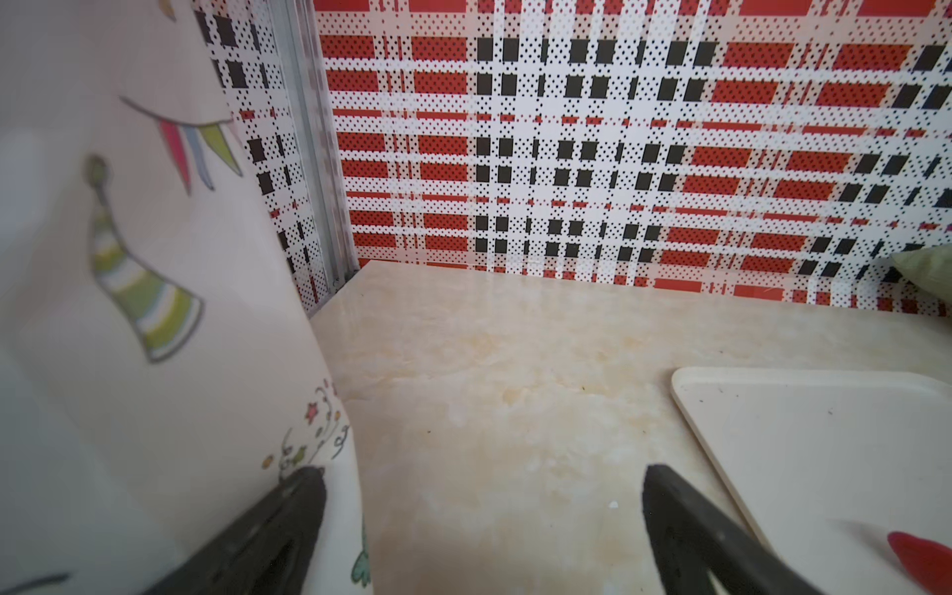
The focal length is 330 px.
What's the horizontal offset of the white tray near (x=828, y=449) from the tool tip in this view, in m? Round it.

right by 0.27m

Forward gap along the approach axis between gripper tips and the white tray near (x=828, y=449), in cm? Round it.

12cm

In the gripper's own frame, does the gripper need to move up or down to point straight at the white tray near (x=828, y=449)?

down

